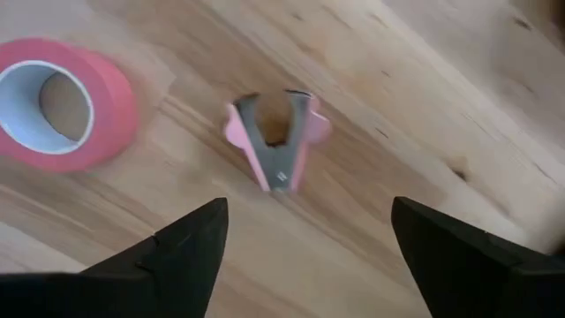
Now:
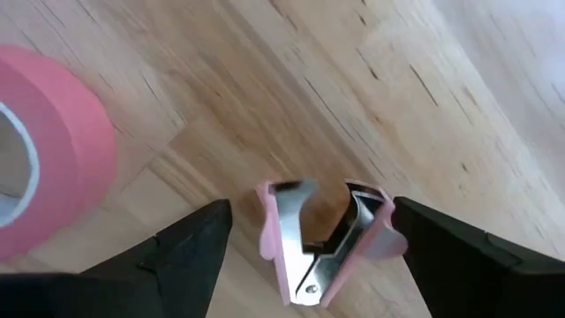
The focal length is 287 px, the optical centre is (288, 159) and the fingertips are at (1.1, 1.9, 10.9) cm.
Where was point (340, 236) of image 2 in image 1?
[287, 129]
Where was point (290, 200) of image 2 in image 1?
[247, 108]
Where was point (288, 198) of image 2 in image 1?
[245, 106]
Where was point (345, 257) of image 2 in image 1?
[296, 144]
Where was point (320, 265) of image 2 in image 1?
[280, 155]
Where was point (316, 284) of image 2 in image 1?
[283, 171]
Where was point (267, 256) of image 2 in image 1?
[236, 143]
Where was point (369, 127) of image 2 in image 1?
[302, 56]
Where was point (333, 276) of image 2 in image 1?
[293, 161]
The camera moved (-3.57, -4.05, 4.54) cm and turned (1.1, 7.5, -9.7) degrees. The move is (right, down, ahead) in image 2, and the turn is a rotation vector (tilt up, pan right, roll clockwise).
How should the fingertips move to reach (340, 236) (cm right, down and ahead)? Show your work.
In image 1: (287, 129)
Lens distortion: small
Corrected for the turn = (287, 129) rotated by (-1.1, -7.5, 9.7) degrees = (254, 131)
Shift in y = 131 - 236 = -105 px
Pixels from centre = 131 - 159 = -28 px
Depth = (focal length * move down - pixels from centre * move ahead) / shift = (287 * (-4.05) - (-28) * 4.54) / (-105) = (-1162.35 - (-127.12)) / (-105) = -1035.23 / (-105) = 9.9 cm
Right of the camera = (x - centre x) * depth / focal length = (340 - 288) * 9.9 / 287 = 1.8 cm
Down from the camera = (y - centre y) * depth / focal length = (236 - 159) * 9.9 / 287 = 2.7 cm
Offset = (right, down, depth) - fingertips = (1.8, 2.7, 9.9) - (1.1, 1.9, 10.9) = (0.7, 0.8, -1.0) cm
If I closed now, would that point be between the fingertips? yes
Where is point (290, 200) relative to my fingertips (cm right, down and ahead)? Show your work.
In image 1: (247, 108)
Lens distortion: small
Corrected for the turn = (247, 108) rotated by (-1.1, -7.5, 9.7) degrees = (217, 103)
Shift in y = 103 - 200 = -97 px
Pixels from centre = 103 - 159 = -56 px
Depth = (focal length * move down - pixels from centre * move ahead) / shift = (287 * (-4.05) - (-56) * 4.54) / (-97) = (-1162.35 - (-254.24)) / (-97) = -908.11 / (-97) = 9.4 cm
Right of the camera = (x - centre x) * depth / focal length = (290 - 288) * 9.4 / 287 = 0.1 cm
Down from the camera = (y - centre y) * depth / focal length = (200 - 159) * 9.4 / 287 = 1.3 cm
Offset = (right, down, depth) - fingertips = (0.1, 1.3, 9.4) - (1.1, 1.9, 10.9) = (-1.0, -0.6, -1.5) cm
If I closed now, would that point be between the fingertips? maybe
